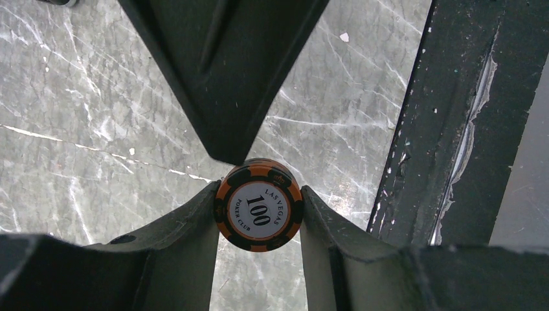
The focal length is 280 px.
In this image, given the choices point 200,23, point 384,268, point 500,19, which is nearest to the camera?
point 384,268

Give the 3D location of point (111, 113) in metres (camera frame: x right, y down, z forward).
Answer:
(-0.168, -0.046, 0.287)

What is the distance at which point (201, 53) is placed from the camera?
0.264 ft

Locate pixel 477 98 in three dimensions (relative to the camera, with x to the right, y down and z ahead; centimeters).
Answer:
(19.9, -5.8, 26.9)

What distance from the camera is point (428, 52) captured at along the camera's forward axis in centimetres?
27.2

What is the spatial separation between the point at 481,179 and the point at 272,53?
28.6 centimetres

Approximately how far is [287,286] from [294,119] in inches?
6.87

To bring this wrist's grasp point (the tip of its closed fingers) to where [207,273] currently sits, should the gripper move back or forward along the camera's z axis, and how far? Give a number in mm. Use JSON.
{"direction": "back", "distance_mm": 38}

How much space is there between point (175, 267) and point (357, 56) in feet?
0.859

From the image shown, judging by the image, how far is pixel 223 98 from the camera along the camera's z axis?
0.288 ft

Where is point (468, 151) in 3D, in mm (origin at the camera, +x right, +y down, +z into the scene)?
(191, -5, 272)

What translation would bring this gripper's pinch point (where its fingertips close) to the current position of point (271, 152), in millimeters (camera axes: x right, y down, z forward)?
(4, -22, 135)

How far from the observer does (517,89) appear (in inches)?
10.51

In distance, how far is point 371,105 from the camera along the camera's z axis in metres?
0.278

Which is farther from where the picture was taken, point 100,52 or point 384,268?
point 100,52

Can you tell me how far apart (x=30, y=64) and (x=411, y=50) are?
1.274 ft

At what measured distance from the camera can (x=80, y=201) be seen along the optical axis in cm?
29.5

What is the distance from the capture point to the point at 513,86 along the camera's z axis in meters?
0.267

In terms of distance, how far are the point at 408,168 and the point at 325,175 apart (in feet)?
0.273

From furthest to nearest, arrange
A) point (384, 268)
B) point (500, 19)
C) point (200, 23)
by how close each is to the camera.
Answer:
point (500, 19)
point (200, 23)
point (384, 268)

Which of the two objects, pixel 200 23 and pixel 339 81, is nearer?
pixel 200 23

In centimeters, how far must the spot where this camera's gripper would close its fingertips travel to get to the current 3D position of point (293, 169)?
13.8

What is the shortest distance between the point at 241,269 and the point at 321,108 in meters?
0.186

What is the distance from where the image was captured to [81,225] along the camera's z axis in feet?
0.972

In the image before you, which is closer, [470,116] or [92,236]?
[470,116]

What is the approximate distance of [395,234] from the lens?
285 mm

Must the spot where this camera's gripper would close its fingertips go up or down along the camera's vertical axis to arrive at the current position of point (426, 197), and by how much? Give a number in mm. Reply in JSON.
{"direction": "down", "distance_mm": 23}
